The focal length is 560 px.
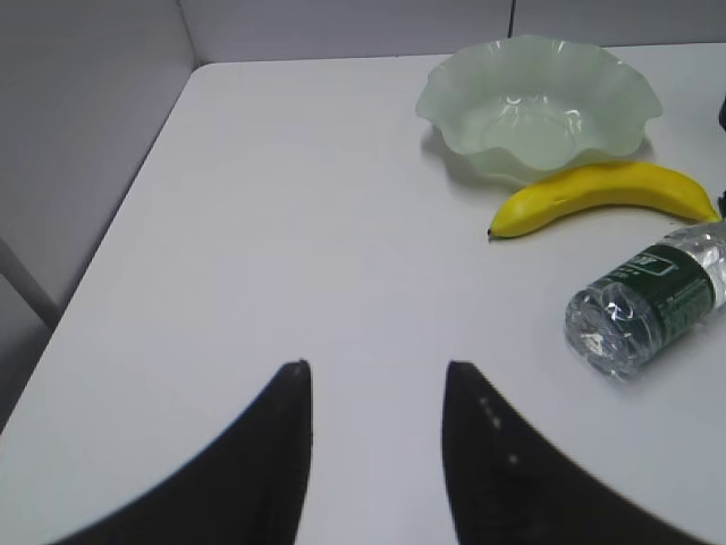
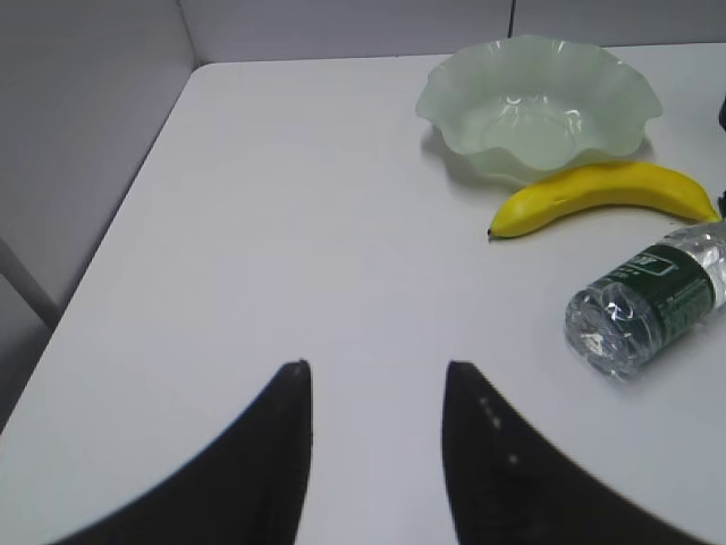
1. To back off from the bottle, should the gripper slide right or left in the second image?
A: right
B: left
B
